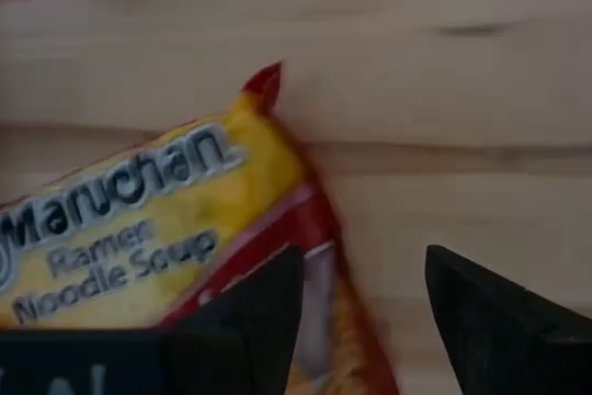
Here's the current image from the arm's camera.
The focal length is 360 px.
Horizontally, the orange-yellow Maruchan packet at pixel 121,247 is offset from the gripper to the left.
